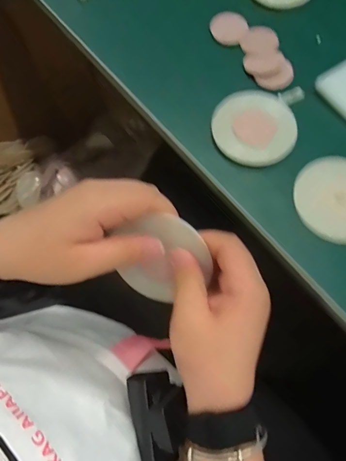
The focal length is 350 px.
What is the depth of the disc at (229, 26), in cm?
42.6
